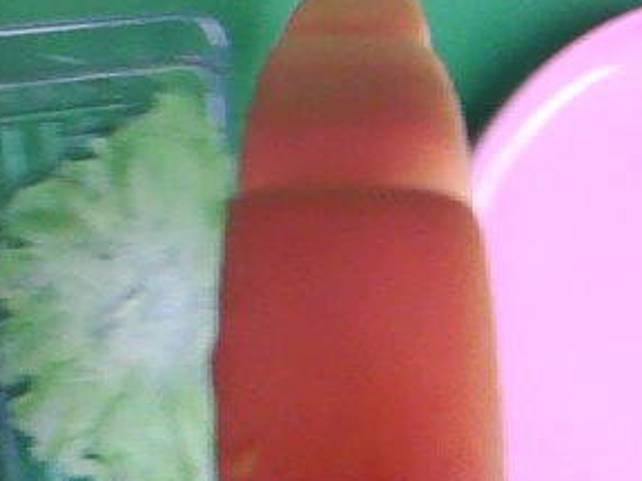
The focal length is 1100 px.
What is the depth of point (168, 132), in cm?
31.4
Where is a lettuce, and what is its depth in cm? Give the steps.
Location: (103, 266)
Endpoints: (92, 478), (112, 133)
Size in the image = √((112 - 92)² + (478 - 133)²) = 346 px
Actual size ≈ 9.8 cm
Distance = focal length × actual size / size in the image = 1100 × 9.8 / 346 = 31.2 cm
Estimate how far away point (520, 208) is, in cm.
34.7
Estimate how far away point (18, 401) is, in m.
0.306
